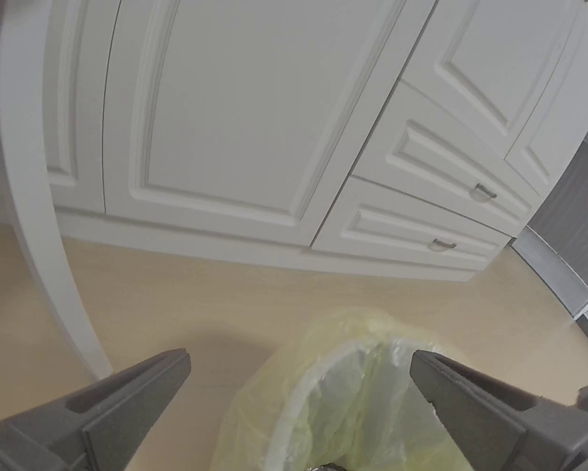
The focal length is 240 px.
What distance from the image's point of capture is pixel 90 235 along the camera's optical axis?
1.293 ft

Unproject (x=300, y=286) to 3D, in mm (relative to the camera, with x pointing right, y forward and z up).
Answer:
(15, 544, -115)

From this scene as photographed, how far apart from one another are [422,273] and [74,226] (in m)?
0.91

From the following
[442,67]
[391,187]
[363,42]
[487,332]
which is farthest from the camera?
[487,332]

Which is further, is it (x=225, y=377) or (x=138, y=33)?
(x=225, y=377)

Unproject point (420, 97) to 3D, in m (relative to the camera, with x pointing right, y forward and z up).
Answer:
(0.210, 0.345, 0.231)

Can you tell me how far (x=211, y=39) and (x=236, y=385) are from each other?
475mm

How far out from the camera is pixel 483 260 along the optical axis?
0.78m

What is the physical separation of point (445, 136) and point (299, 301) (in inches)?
17.45

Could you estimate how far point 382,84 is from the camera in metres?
0.33

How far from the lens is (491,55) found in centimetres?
30.5

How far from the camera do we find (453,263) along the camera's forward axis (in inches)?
28.49

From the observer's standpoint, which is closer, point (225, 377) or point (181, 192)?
point (225, 377)

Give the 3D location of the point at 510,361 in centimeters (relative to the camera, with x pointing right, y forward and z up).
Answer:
(70.5, 57.4, -41.4)

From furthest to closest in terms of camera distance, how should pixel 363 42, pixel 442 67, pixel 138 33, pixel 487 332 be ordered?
pixel 487 332, pixel 442 67, pixel 363 42, pixel 138 33

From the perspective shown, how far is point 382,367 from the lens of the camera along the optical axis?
6.81 inches

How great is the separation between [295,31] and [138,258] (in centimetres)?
46.5

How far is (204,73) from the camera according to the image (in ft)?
0.90

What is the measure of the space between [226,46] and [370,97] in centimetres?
22.1

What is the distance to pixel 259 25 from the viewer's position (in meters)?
0.25

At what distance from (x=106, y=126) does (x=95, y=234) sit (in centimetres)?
22.3

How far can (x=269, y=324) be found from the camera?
436mm

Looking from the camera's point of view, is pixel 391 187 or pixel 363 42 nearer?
pixel 363 42
